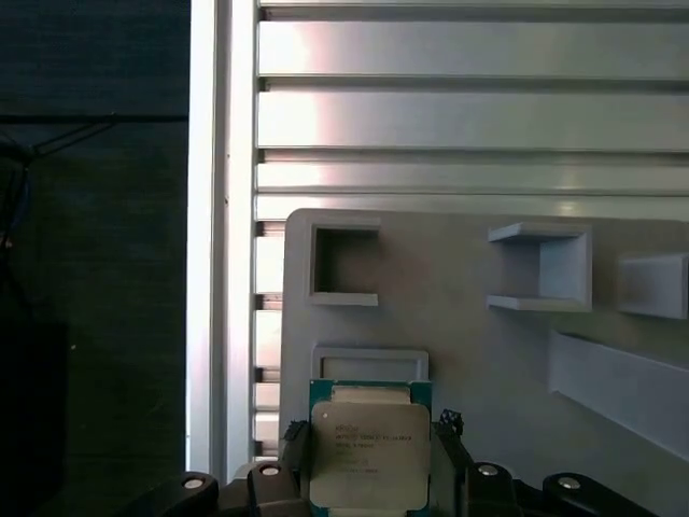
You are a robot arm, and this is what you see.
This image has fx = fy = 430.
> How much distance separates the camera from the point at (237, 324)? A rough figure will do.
About 233 millimetres
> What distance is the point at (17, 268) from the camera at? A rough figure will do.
About 1074 millimetres
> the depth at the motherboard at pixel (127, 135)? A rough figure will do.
I can't see the motherboard here.
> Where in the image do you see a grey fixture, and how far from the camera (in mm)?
(484, 357), 224 millimetres
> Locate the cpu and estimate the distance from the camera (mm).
(368, 466), 153 millimetres
